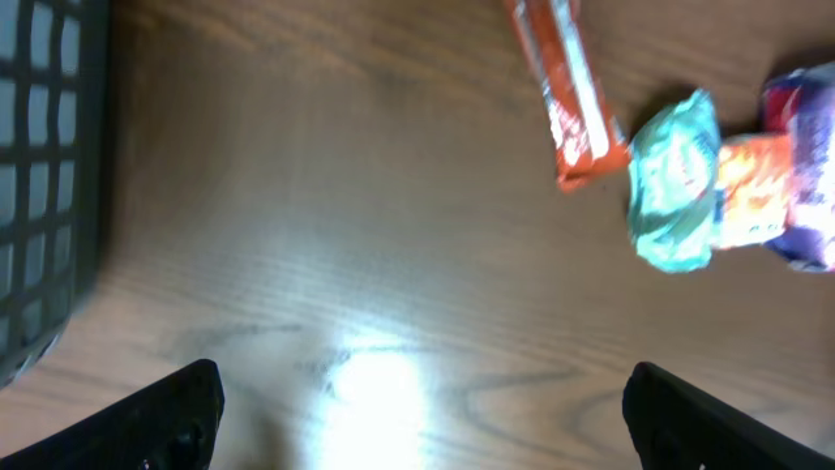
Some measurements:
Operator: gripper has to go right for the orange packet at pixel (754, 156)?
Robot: yes
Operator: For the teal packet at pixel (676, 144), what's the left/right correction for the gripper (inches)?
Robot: My estimate is 6.4 inches to the right.
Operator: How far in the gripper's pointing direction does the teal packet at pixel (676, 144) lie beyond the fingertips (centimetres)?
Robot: I'd say 19.5 centimetres.
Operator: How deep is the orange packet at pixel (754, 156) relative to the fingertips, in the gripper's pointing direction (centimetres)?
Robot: 20.2 centimetres or so.
